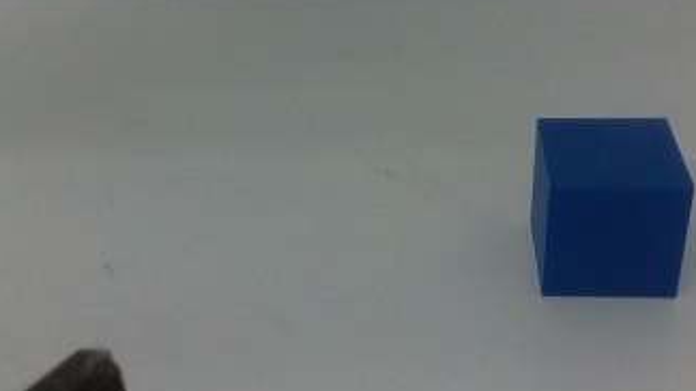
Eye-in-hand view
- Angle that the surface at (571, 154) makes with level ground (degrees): 3°
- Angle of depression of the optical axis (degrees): 35°
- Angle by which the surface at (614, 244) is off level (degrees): 88°
